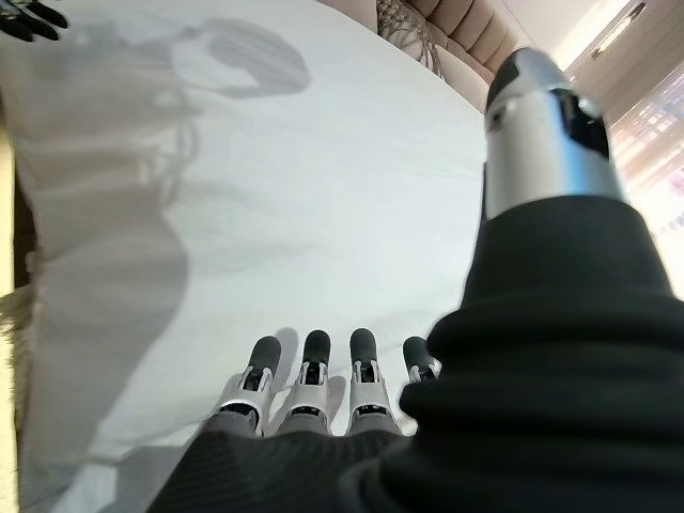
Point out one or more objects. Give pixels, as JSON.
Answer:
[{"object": "padded beige headboard", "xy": [471, 37]}]

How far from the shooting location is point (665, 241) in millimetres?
2627

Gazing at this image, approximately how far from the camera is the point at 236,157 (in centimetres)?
29.8
